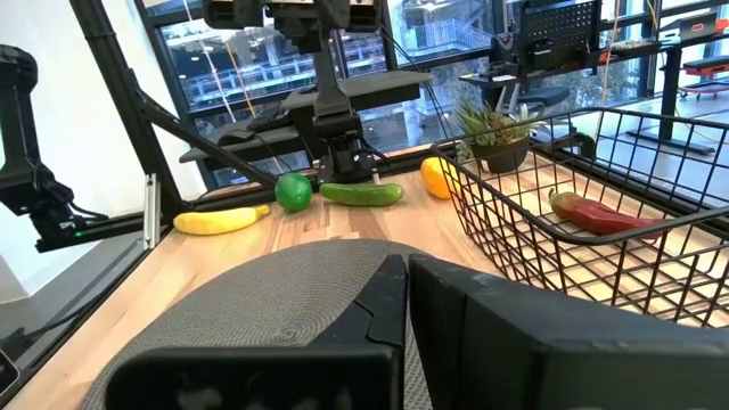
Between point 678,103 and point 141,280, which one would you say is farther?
point 678,103

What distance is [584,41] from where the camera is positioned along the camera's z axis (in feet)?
7.328

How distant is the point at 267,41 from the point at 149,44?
1.062 meters

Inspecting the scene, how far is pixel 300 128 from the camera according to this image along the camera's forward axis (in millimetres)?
1114

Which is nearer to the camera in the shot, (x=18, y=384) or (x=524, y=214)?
(x=524, y=214)

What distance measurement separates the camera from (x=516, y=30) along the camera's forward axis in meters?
2.272

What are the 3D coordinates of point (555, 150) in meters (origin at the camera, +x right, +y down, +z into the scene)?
(0.324, -0.096, 0.649)

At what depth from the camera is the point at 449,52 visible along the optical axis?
3506 mm

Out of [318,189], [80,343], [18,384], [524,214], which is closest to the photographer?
[524,214]

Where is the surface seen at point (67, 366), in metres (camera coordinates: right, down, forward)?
(-0.322, 0.170, 0.385)

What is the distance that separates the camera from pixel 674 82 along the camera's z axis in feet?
9.387

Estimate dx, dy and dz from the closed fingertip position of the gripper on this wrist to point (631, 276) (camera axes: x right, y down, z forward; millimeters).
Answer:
(235, 49, 236)

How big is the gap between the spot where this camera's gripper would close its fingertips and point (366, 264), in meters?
0.348

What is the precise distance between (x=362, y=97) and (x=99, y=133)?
2.800 m

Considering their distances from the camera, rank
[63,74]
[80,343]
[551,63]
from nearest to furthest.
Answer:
1. [80,343]
2. [551,63]
3. [63,74]

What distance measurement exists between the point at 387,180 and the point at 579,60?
2.163 metres

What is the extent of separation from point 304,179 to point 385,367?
654mm

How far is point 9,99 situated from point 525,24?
2.348m

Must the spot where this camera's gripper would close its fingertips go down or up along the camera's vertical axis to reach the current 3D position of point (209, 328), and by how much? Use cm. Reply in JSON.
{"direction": "down", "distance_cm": 11.2}

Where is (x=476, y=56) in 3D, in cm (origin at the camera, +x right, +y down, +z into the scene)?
(99.9, -141.9, 350.1)

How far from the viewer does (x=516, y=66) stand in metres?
2.387

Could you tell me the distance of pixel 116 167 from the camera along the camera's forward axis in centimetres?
300.6

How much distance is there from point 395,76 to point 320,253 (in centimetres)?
89.5

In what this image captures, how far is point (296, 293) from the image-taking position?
419 millimetres

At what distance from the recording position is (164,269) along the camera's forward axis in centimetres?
55.6

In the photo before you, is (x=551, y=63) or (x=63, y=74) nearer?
(x=551, y=63)

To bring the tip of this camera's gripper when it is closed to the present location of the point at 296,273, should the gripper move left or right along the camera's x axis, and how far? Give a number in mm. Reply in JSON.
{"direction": "left", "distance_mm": 104}
